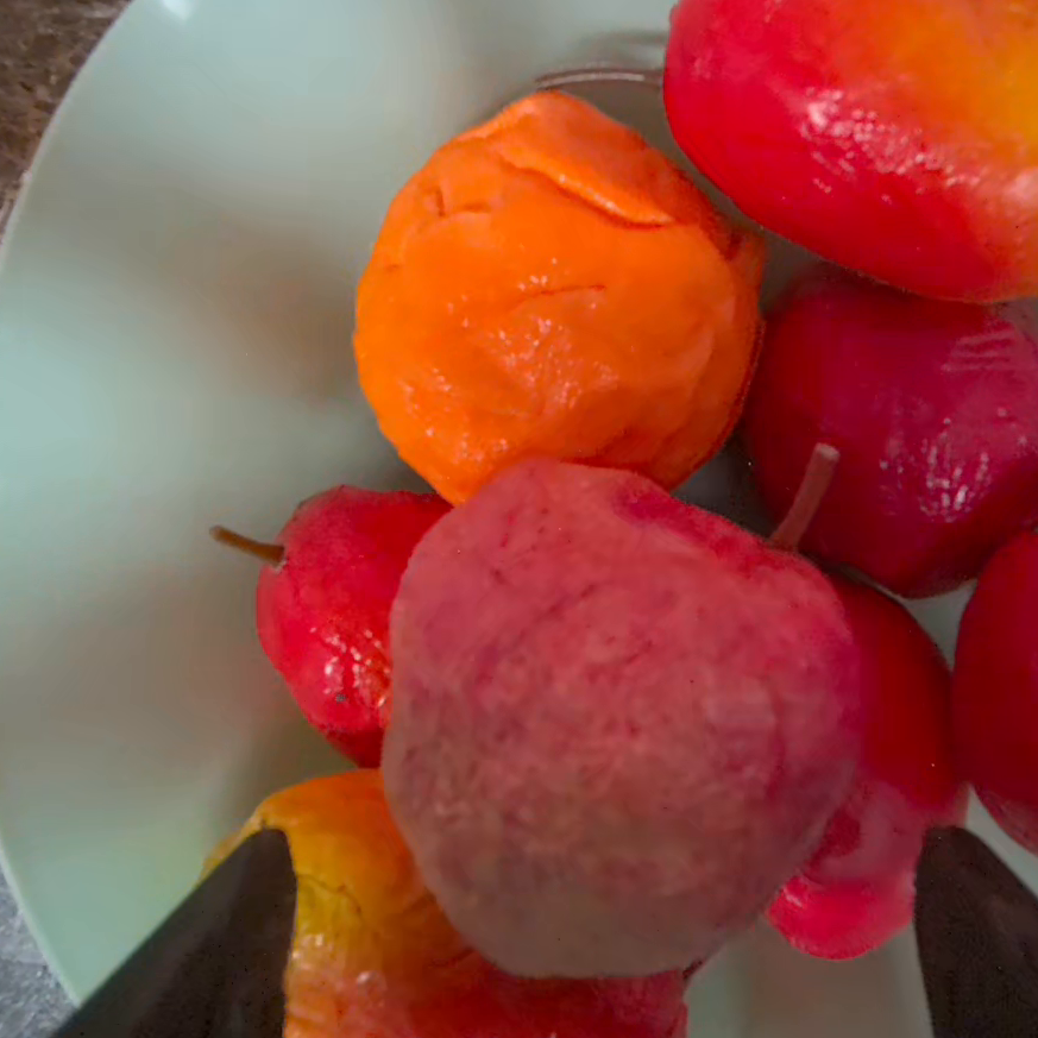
> How wide is the small glossy fruit at (x=545, y=296) where the fingers would close on it in millimetres? Number only.
66
> Does the matt pinkish peach at (x=608, y=715) surpass 89 mm in width?
No
> What's the camera depth reading for the matt pinkish peach at (x=608, y=715) in millimetres? Number only.
86
> the depth at the pale green wavy-rimmed dish at (x=162, y=296) in millimetres? Number only.
135
